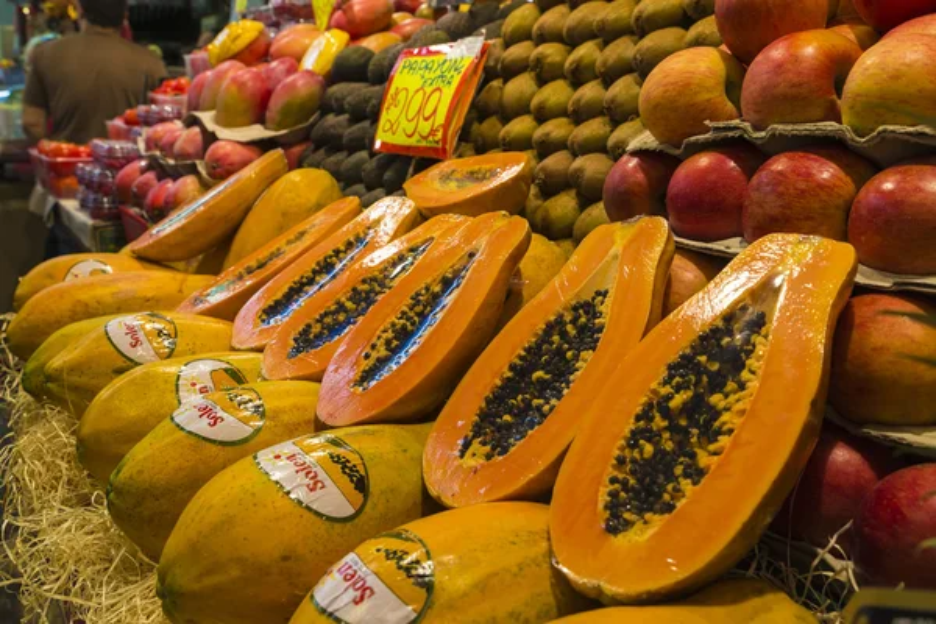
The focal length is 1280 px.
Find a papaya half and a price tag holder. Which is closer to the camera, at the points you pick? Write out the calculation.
Papaya half: pixel (702, 428), depth ≈ 90.5 cm
Price tag holder: pixel (429, 99), depth ≈ 166.7 cm
Depths: 90.5 < 166.7
Answer: papaya half
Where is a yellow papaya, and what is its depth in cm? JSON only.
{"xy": [202, 453], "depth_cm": 107.1}
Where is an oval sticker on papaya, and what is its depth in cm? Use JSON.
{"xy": [319, 475], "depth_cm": 98.6}
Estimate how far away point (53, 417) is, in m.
1.348
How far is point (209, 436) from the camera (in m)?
1.079
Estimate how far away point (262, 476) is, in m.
0.982
